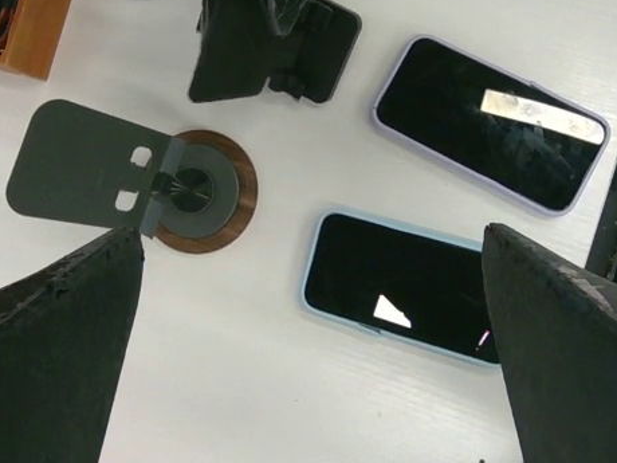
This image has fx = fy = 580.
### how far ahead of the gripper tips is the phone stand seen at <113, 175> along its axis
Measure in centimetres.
roughly 14.1 centimetres

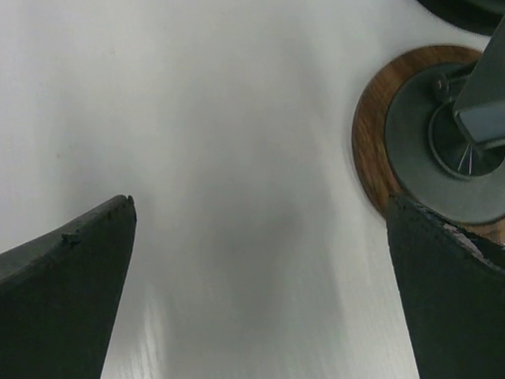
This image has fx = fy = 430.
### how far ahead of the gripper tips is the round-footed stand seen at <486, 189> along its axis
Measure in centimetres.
roughly 2.2 centimetres

